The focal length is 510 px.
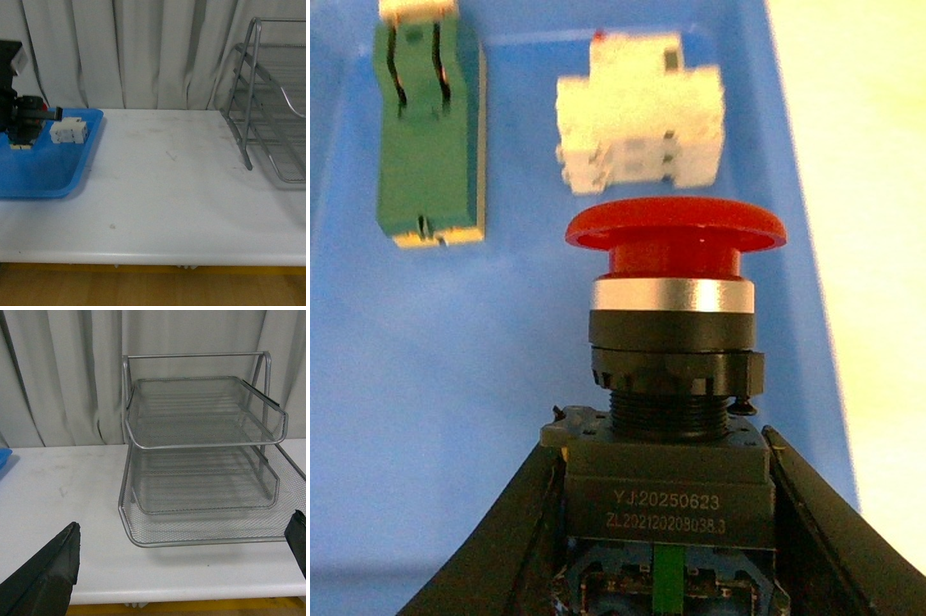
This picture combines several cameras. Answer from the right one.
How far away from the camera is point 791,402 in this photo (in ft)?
0.66

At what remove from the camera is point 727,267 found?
8.4 centimetres

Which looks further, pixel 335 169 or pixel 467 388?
pixel 335 169

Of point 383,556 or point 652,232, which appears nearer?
point 652,232

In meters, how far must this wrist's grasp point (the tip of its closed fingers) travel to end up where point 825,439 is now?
0.11

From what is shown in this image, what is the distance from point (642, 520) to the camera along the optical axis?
7.5cm

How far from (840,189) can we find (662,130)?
99 mm

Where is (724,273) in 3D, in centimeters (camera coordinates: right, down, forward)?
(1.7, -0.5, 8.3)

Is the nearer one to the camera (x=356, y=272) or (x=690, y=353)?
(x=690, y=353)

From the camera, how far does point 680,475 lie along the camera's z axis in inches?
2.97

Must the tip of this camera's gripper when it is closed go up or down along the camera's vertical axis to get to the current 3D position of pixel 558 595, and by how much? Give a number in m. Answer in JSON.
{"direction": "down", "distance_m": 0.022}

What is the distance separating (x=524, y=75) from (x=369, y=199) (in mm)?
111

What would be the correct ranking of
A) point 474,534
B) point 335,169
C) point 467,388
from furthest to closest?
point 335,169 → point 467,388 → point 474,534

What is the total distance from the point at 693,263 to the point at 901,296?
0.646ft

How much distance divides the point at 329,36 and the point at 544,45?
119mm

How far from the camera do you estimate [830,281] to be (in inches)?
9.53

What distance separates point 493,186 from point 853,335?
0.19 metres

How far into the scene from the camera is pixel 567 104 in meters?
0.23

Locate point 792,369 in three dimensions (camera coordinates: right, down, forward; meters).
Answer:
(0.068, 0.024, 0.201)

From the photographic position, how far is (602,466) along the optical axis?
7.7 cm

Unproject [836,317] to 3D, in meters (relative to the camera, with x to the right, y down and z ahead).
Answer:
(0.100, 0.004, 0.236)

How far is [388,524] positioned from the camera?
20.9cm

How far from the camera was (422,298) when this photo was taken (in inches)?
9.61

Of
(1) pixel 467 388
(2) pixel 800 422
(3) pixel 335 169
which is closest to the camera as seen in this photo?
(2) pixel 800 422

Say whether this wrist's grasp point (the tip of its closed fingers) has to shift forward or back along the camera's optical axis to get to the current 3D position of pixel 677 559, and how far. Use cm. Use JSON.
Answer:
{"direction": "back", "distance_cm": 2.6}

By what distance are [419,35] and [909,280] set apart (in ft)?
0.85

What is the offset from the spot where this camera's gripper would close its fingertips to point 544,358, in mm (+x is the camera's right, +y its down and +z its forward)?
(-40, 0, 130)
